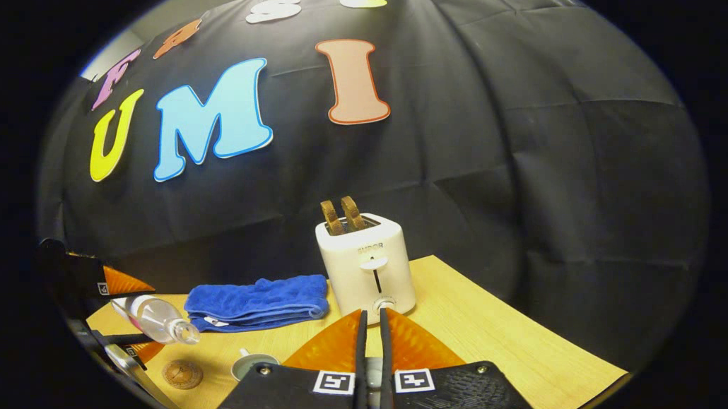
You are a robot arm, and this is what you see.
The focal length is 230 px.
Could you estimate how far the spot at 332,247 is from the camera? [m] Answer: Roughly 0.29 metres.
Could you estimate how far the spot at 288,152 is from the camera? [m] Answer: Roughly 0.48 metres.
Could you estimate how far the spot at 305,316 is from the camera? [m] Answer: Roughly 0.34 metres.
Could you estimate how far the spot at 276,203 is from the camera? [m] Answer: Roughly 0.48 metres.
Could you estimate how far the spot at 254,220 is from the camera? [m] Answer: Roughly 0.47 metres.
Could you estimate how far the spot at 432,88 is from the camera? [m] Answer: Roughly 0.52 metres.
